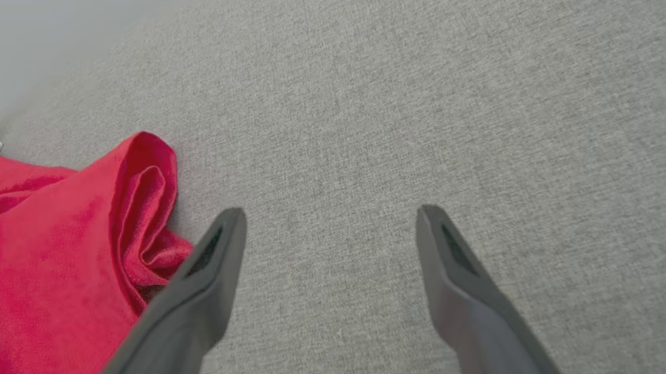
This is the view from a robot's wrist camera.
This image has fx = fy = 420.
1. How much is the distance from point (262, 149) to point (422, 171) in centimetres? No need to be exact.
8
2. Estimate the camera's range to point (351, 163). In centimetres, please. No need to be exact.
18
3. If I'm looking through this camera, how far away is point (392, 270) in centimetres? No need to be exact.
15
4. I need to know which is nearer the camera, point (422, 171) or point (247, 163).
point (422, 171)
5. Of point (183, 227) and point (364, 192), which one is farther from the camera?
point (183, 227)
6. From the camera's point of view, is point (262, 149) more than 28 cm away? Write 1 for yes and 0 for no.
0
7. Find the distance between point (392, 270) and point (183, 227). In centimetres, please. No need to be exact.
11
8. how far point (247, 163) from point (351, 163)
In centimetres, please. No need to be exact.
6
